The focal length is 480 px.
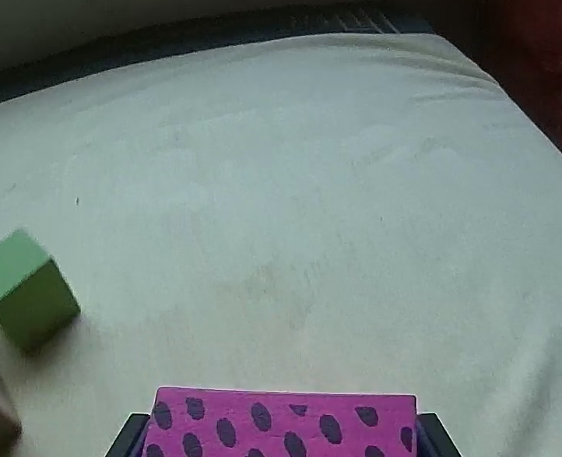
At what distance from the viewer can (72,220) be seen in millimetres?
235

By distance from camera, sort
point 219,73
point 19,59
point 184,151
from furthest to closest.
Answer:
point 19,59
point 219,73
point 184,151

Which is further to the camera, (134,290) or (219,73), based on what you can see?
(219,73)

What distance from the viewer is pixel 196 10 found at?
0.458 metres

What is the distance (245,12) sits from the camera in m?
0.464

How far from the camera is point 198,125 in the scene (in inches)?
11.51

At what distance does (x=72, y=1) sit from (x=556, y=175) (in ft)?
1.520

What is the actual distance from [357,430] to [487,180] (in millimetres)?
178

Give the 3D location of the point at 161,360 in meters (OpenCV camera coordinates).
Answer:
(-0.044, 0.047, 0.167)

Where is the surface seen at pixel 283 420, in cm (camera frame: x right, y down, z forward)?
(0.1, 4.1, 9.8)

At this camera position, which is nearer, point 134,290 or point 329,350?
point 329,350

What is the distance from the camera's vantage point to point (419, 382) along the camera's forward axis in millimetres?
151

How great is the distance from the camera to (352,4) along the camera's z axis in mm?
461

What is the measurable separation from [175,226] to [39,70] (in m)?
0.330

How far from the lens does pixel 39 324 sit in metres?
0.173

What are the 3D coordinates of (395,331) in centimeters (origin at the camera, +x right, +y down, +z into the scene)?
(4.2, 3.6, 16.8)

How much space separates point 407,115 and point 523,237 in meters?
0.115

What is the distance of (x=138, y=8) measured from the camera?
0.449 meters

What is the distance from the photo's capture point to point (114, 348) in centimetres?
17.3

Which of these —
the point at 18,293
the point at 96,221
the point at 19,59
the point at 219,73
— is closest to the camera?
the point at 18,293

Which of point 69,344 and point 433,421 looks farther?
point 69,344

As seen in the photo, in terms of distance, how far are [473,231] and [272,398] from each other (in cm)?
14.0

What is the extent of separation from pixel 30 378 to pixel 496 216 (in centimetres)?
21.4
